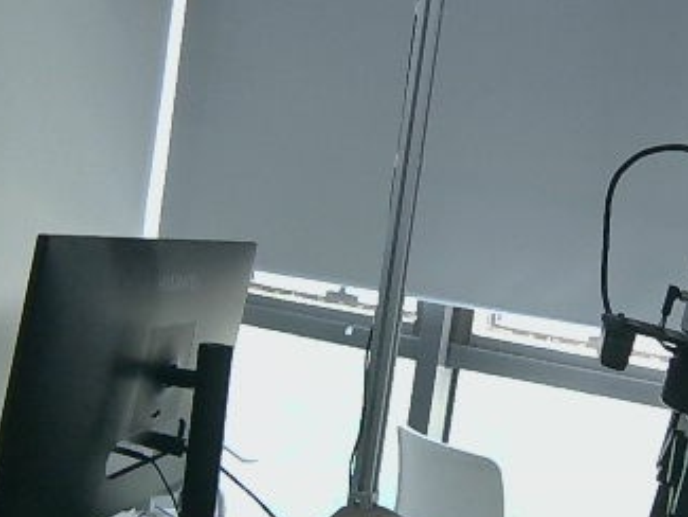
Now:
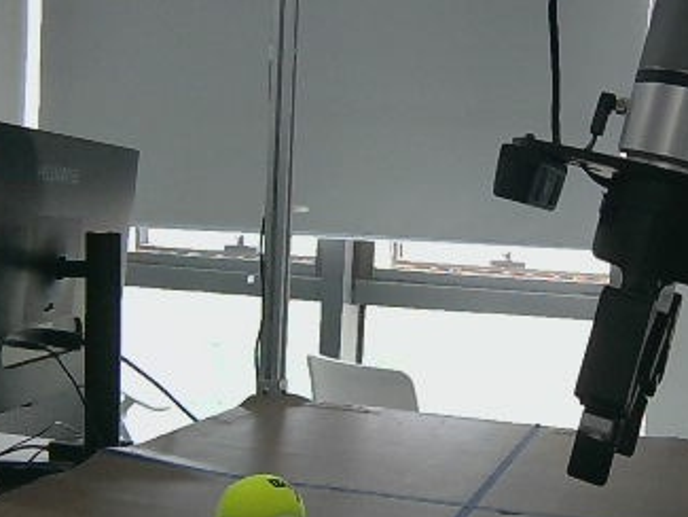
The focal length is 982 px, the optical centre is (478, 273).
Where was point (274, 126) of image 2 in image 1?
[392, 235]
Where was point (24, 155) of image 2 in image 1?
[145, 268]
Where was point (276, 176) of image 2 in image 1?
[389, 287]
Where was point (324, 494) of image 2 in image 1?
out of view
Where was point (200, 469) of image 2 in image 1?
out of view
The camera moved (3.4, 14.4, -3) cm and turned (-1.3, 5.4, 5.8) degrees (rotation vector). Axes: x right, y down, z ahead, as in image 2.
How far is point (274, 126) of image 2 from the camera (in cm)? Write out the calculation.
Same point in image 1: (392, 235)
Lens distortion: small
Without the rotation = (392, 235) rotated by (1.3, -5.4, -5.8) degrees = (293, 226)
Shift in y = 226 − 126 = 100 px
Pixels from centre = 226 − 273 = -47 px
Depth = (focal length × move down − pixels from centre × move ahead) / shift = (982 × 14.4 − (-47) × (-3)) / 100 = (14140.8 − 141) / 100 = 13999.8 / 100 = 140.0 cm
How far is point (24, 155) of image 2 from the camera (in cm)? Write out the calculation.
Same point in image 1: (145, 268)
Lens distortion: small
Without the rotation = (145, 268) rotated by (1.3, -5.4, -5.8) degrees = (38, 285)
Shift in y = 285 − 155 = 130 px
Pixels from centre = 285 − 273 = 12 px
Depth = (focal length × move down − pixels from centre × move ahead) / shift = (982 × 14.4 − 12 × (-3)) / 130 = (14140.8 − (-36)) / 130 = 14176.8 / 130 = 109.1 cm
